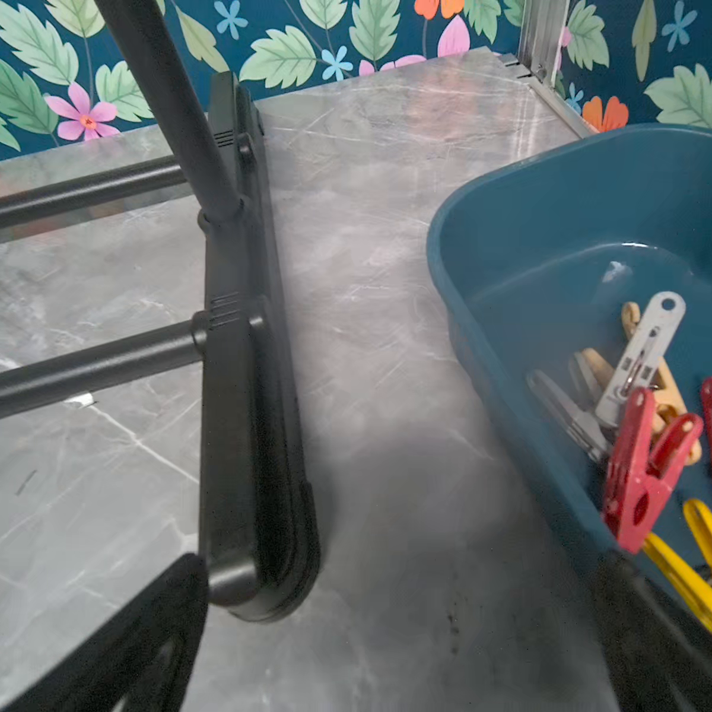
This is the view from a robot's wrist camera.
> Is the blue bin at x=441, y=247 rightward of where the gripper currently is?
Yes.
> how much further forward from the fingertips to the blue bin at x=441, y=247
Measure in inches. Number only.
4.4
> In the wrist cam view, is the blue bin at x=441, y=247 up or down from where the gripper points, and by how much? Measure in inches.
up: 1.8
